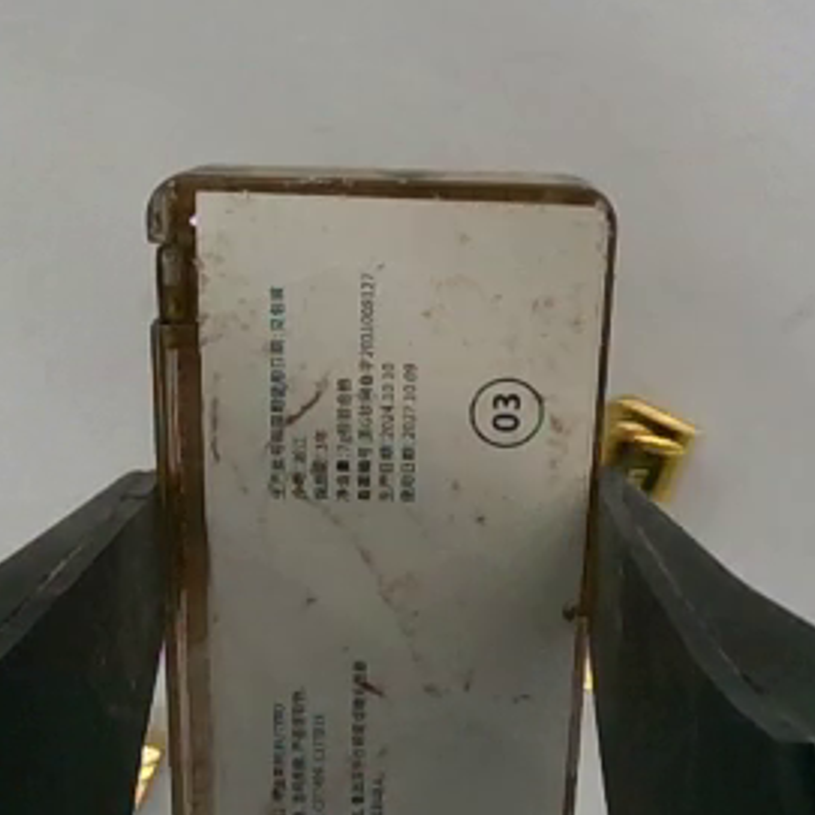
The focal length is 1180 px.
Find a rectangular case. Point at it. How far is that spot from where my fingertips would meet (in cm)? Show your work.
Where the fingertips would meet: pixel (381, 507), depth ≈ 14.9 cm
Rectangular case: pixel (380, 341), depth ≈ 13.3 cm
Forward = object depth - fingertip depth = 13.3 - 14.9 = -1.6 cm
Right of the fingertips ≈ 0.1 cm
Down from the fingertips ≈ -2.0 cm
Distance = sqrt(forward^2 + right^2 + down^2) = sqrt((-1.6)^2 + 0.1^2 + (-2.0)^2) = 2.6 cm
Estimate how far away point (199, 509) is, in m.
0.138
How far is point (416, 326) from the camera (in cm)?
13.3
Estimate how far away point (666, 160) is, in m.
0.340
